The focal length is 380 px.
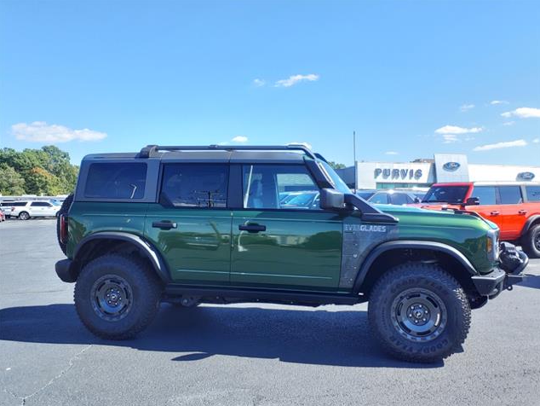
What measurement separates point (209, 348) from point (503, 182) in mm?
8856

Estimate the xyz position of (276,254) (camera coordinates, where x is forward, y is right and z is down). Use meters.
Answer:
(4.03, 0.07, 0.55)

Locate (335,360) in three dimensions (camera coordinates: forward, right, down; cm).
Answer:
(383, 66, 158)

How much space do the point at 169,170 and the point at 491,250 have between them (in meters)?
3.57

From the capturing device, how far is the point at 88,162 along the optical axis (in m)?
4.67

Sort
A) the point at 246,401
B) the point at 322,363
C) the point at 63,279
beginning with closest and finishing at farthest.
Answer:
the point at 246,401 → the point at 322,363 → the point at 63,279

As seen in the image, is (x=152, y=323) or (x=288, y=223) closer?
(x=288, y=223)

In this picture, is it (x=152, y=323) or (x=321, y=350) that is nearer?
(x=321, y=350)

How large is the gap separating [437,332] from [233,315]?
269 centimetres

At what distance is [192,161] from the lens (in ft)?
14.5

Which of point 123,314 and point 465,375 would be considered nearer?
point 465,375

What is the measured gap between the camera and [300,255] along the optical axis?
3995 mm

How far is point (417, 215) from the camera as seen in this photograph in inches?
156

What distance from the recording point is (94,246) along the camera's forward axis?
15.0 ft

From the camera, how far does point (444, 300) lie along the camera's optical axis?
376 centimetres

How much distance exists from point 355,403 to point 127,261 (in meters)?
2.86

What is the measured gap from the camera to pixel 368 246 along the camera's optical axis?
3.89m

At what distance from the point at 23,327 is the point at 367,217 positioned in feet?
14.9

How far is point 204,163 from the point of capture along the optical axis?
438 cm

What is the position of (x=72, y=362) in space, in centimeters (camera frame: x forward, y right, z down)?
(383, -198, 160)

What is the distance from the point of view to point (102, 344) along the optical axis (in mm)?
4301

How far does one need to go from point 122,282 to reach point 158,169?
1379 mm

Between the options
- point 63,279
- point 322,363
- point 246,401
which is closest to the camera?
point 246,401
